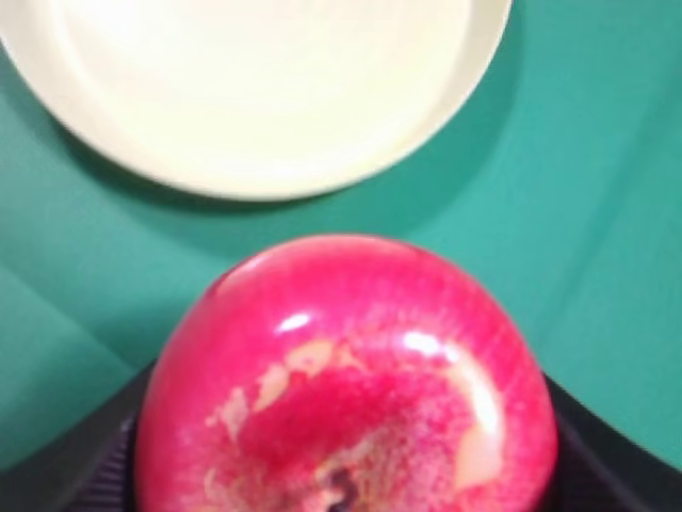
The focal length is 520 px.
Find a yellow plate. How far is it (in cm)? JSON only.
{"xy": [192, 139], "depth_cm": 20.7}
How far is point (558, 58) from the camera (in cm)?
23.5
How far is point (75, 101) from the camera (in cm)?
20.0
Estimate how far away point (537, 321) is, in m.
0.212
